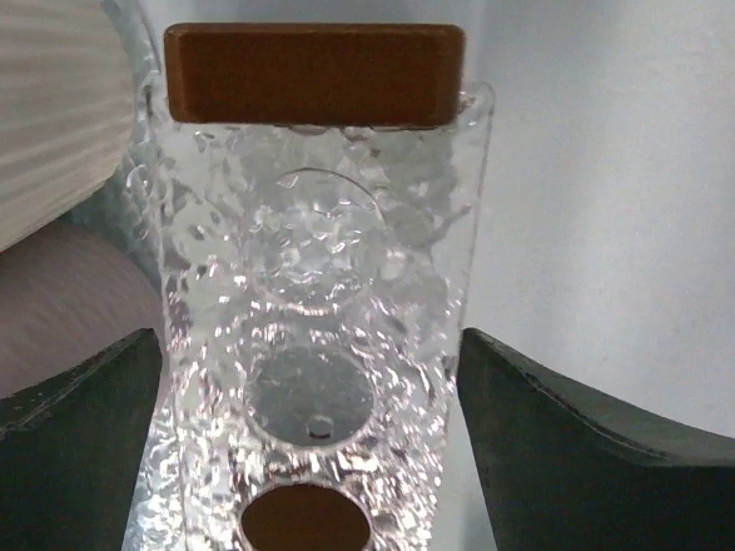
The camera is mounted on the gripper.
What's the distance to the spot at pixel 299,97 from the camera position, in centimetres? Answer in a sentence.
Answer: Judging by eye, the spot at pixel 299,97 is 9.8 cm from the camera.
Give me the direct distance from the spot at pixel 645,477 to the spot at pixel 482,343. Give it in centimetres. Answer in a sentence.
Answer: Measured point to point, the spot at pixel 645,477 and the spot at pixel 482,343 are 6.3 cm apart.
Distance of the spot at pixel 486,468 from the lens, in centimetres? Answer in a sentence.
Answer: The range from the camera to the spot at pixel 486,468 is 12.6 cm.
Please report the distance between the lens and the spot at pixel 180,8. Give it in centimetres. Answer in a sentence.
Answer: In this image, the depth of the spot at pixel 180,8 is roughly 16.5 cm.
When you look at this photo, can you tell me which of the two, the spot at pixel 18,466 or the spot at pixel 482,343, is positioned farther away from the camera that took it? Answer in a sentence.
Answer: Ranking the spot at pixel 18,466 and the spot at pixel 482,343 by depth, the farther comes out as the spot at pixel 482,343.
